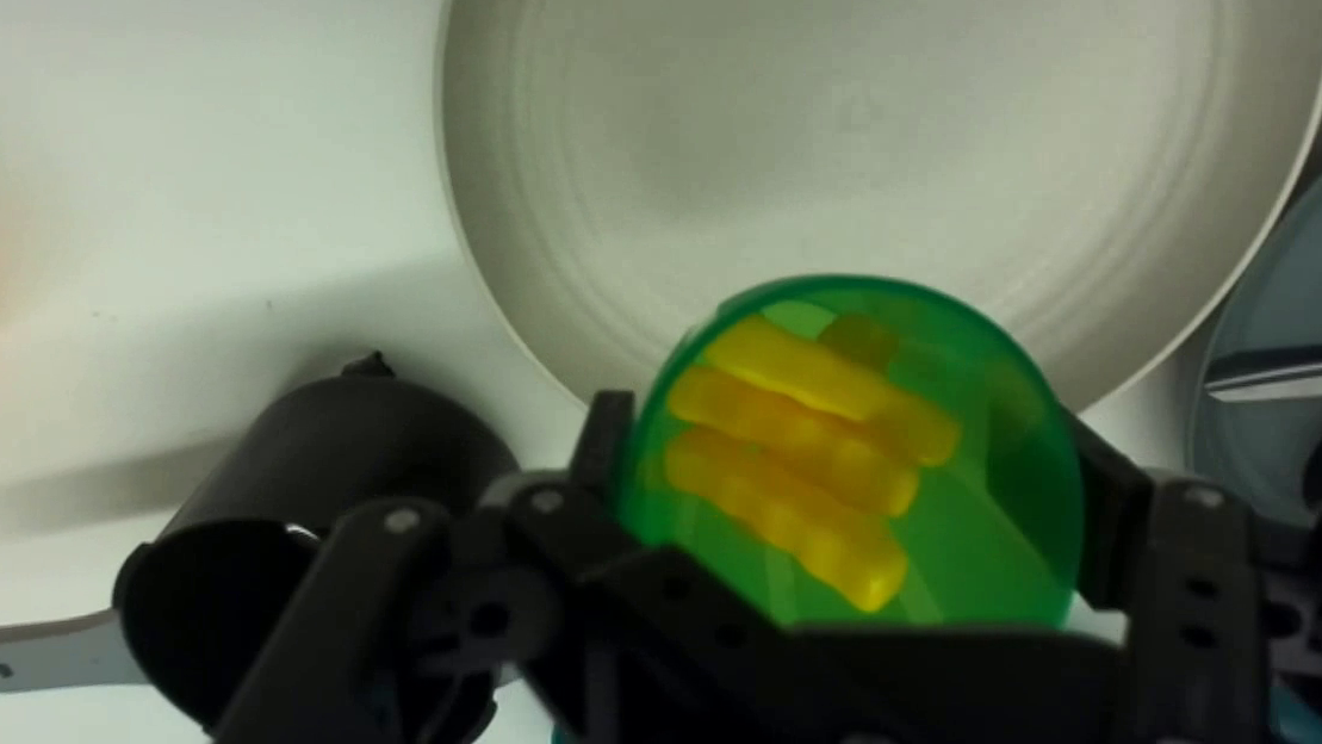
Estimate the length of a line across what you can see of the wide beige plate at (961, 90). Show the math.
Actual size ≈ 24.9 cm
Edge pixels: (446, 147), (1305, 147)
Size in the image = 1305 − 446 = 859 px
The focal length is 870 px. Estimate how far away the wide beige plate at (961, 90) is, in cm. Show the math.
Depth = focal length × actual size ÷ size in the image = 870 × 24.9 ÷ 859 = 25.2 cm
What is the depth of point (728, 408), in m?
0.164
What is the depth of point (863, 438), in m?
0.158
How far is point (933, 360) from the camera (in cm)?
15.3
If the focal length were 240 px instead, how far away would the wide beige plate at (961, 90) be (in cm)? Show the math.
Depth = focal length × actual size ÷ size in the image = 240 × 24.9 ÷ 859 = 7.0 cm
